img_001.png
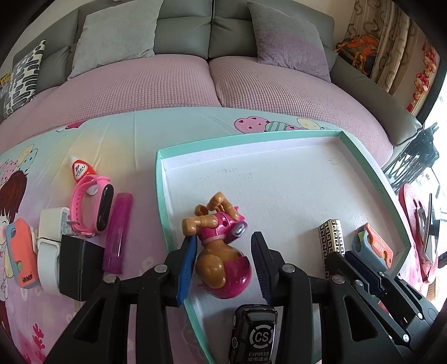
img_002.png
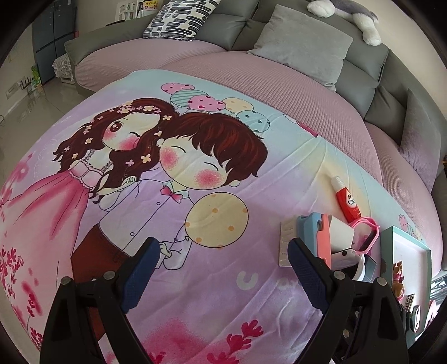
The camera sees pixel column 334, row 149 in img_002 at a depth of 28.4 cm.
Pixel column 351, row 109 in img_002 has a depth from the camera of 50.4 cm.
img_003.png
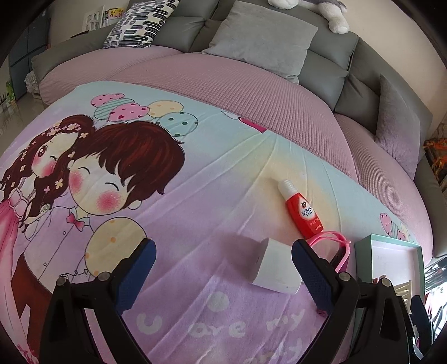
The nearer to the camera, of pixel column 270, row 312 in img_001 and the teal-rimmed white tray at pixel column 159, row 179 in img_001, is pixel column 270, row 312 in img_001.
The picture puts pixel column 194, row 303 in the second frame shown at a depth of 12.9 cm.
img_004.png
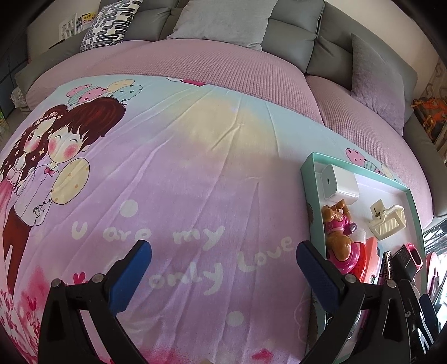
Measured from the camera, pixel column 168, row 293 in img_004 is 11.4 cm away.
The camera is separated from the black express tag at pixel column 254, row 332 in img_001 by 8.5 cm.
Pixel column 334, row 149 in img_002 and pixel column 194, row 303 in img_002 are 34.8 cm apart.
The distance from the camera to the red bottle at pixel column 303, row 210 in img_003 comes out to 17.1 cm.
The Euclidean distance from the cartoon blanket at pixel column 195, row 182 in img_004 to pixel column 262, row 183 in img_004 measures 6.9 cm.
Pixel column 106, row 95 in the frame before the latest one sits 23.2 cm from the camera.
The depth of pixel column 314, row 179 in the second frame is 22.4 cm.
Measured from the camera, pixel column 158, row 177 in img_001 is 14.1 cm away.
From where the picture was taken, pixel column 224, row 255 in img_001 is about 10.6 cm away.
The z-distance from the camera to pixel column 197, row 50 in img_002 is 54.0 cm.
